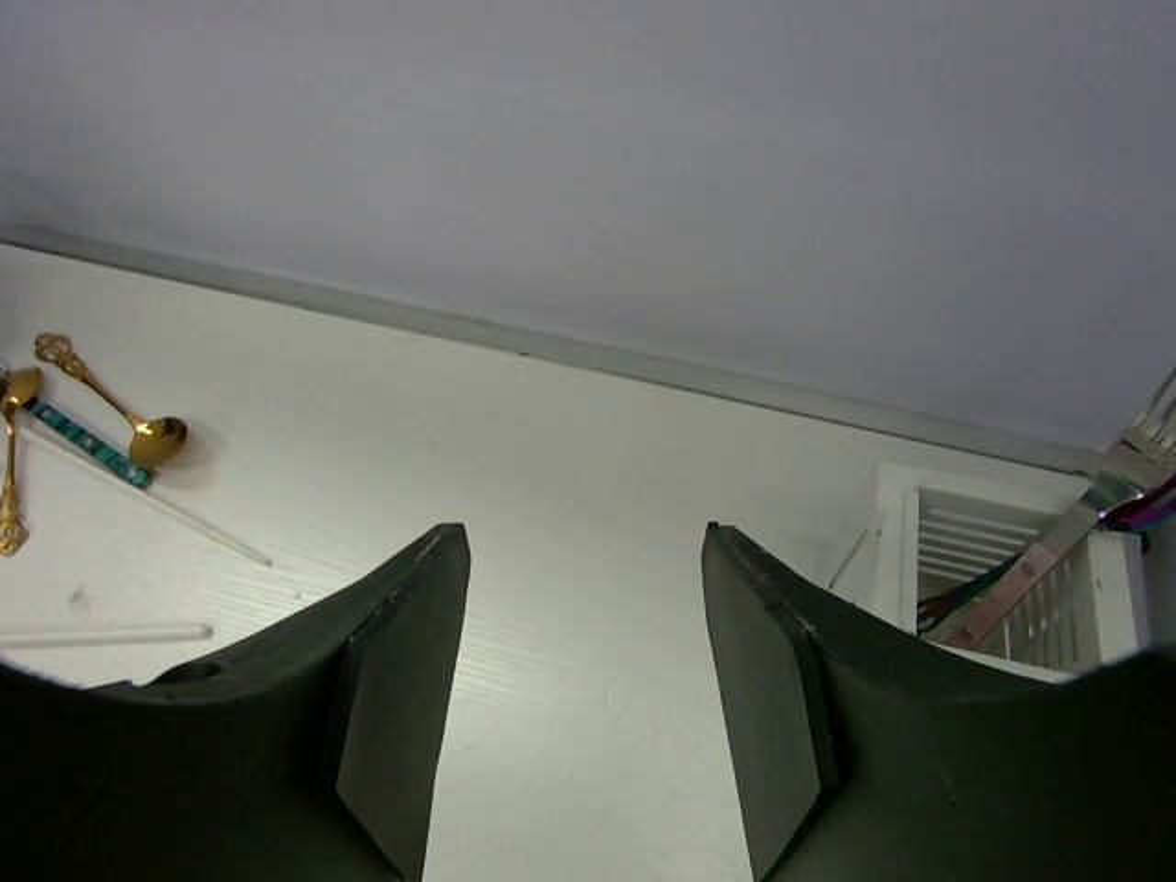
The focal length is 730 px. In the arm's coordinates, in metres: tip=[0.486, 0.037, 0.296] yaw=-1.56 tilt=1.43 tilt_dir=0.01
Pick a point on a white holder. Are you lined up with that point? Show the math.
White holder: pixel (1116, 598)
Spot straight below the gripper: (594, 768)
Offset right in the picture ≈ 0.224 m
Offset up in the picture ≈ 0.046 m
Picture right, in the arm's axes = (cos(yaw), sin(yaw)) = (cos(-1.56), sin(-1.56)) = (0.011, -1.000)
Picture up, in the arm's axes = (-sin(yaw), cos(yaw)) = (1.000, 0.011)
Move = offset right × picture right + offset up × picture up = 0.224 × (0.011, -1.000) + 0.046 × (1.000, 0.011) = (0.048, -0.223) m
New position = tip + move = (0.486, 0.037) + (0.048, -0.223) = (0.534, -0.186) m
Distance to move = √(0.048² + (-0.223)²) = 0.228 m
Lined up (within 0.02 m)? 0.228 ≥ 0.02, so no
